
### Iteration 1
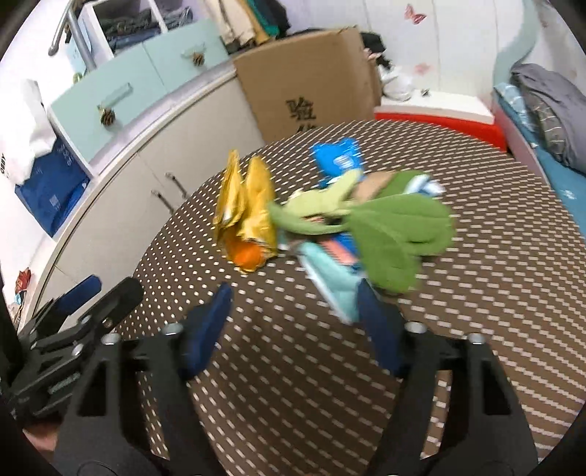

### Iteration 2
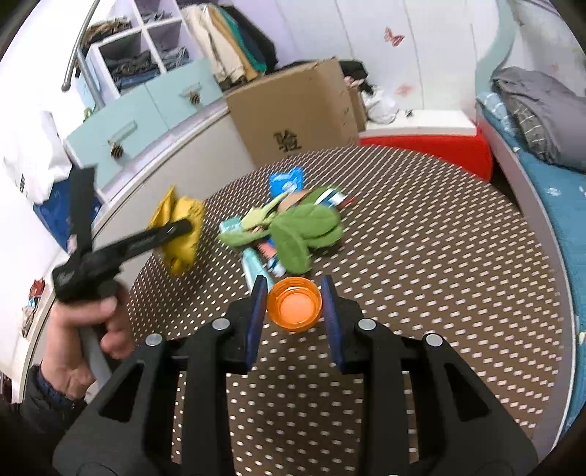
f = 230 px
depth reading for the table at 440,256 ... 7.1 inches
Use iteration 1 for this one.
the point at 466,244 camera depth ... 5.8 inches
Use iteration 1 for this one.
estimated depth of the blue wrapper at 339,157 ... 9.7 inches
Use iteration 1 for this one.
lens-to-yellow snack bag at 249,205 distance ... 6.9 inches
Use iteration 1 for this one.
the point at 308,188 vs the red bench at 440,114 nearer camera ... the point at 308,188
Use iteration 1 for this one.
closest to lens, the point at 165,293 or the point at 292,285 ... the point at 292,285
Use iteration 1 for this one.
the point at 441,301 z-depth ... 5.1 inches
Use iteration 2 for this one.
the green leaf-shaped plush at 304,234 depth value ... 8.2 inches
